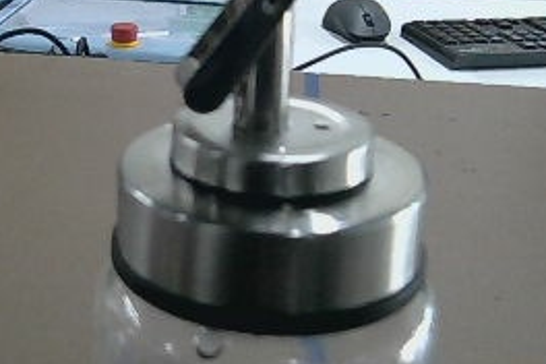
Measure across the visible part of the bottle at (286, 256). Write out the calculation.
Real size ~ 4.9 cm
Edge pixels: (112, 256), (422, 256)
Size in pixels = 422 - 112 = 310 px
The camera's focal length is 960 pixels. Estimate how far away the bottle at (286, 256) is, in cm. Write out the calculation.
Distance from the camera = focal length * real size / size in pixels = 960 * 4.9 / 310 = 15.2 cm
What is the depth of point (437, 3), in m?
1.315
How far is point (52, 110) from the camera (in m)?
0.630
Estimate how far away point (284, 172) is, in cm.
14.2
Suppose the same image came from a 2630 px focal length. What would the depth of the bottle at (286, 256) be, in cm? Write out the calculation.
Distance from the camera = focal length * real size / size in pixels = 2630 * 4.9 / 310 = 41.6 cm
